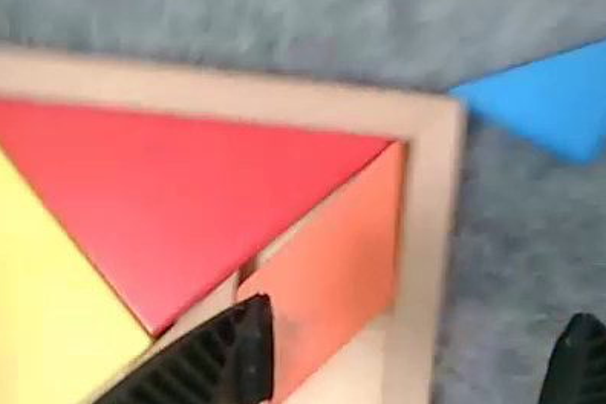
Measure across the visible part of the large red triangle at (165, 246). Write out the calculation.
Real span ≈ 4.9 cm
Edge pixels: (156, 334), (180, 117)
Span in pixels = √((180 - 156)² + (334 - 117)²) = 218 px
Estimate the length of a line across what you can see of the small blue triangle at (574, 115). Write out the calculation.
Real span ≈ 2.4 cm
Edge pixels: (555, 55), (588, 160)
Span in pixels = √((588 - 555)² + (160 - 55)²) = 110 px
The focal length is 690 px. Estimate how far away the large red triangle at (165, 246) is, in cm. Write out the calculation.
Distance = focal length × real span / span in pixels = 690 × 4.9 / 218 = 15.5 cm
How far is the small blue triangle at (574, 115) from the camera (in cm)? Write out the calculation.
Distance = focal length × real span / span in pixels = 690 × 2.4 / 110 = 15.1 cm
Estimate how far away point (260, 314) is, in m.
0.117
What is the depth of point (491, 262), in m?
0.159
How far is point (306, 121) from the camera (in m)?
0.152
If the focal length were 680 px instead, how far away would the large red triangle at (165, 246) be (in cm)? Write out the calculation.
Distance = focal length × real span / span in pixels = 680 × 4.9 / 218 = 15.3 cm
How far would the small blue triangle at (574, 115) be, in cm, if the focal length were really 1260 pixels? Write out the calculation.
Distance = focal length × real span / span in pixels = 1260 × 2.4 / 110 = 27.5 cm
